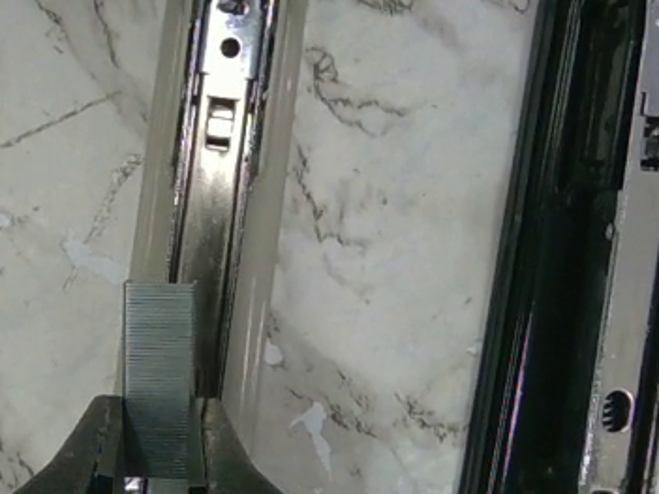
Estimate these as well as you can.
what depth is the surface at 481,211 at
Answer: ~0.204 m
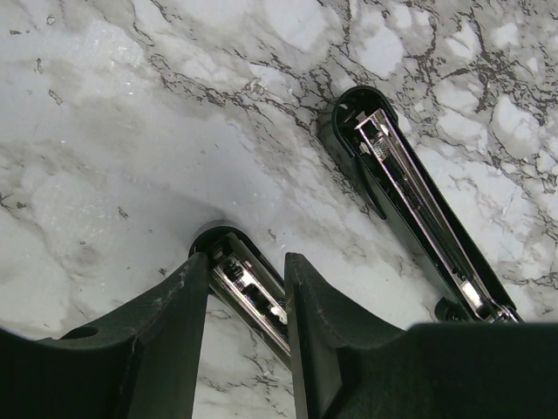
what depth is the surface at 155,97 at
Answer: ~0.159 m
